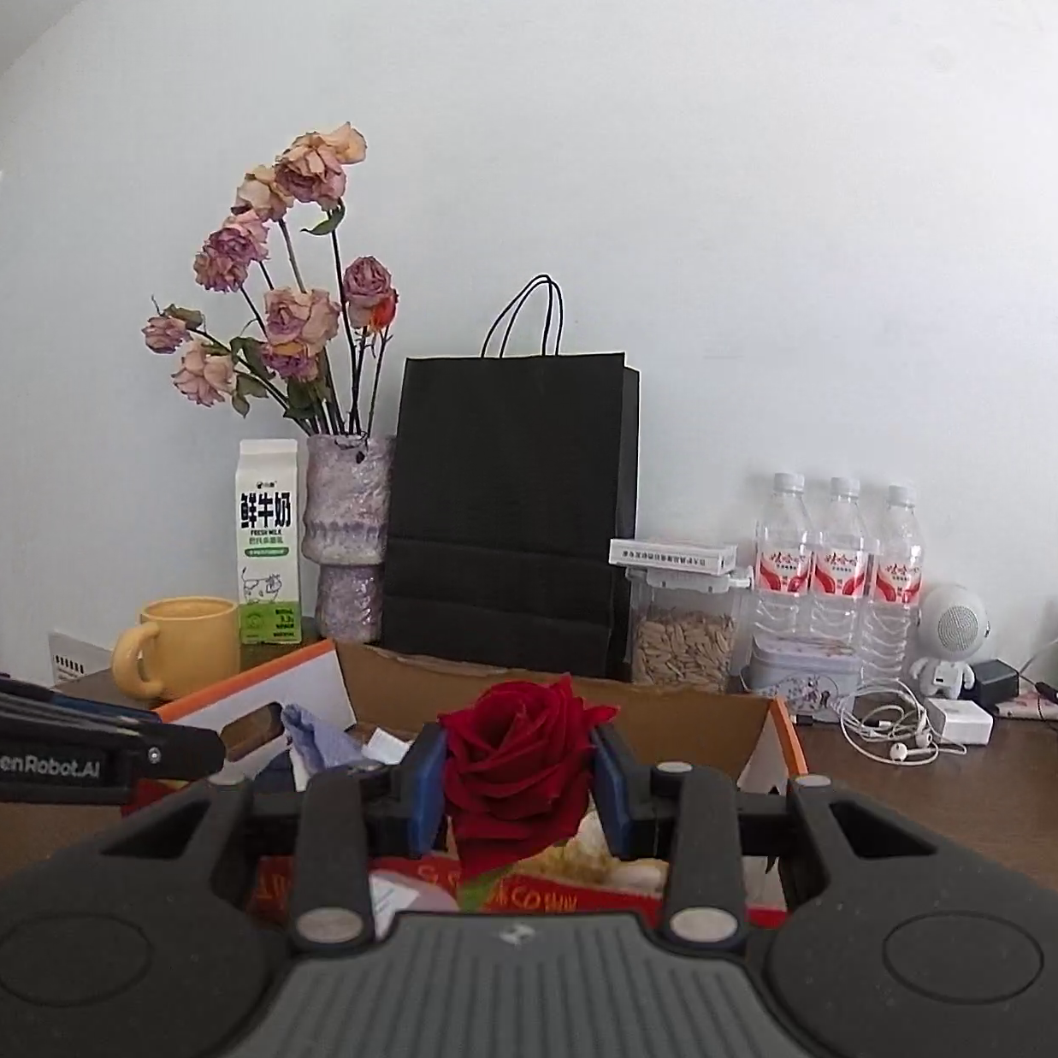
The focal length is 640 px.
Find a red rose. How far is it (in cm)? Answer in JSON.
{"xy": [516, 779], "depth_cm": 12.6}
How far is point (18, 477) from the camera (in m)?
1.13
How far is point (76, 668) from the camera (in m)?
1.11
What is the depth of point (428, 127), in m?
0.71
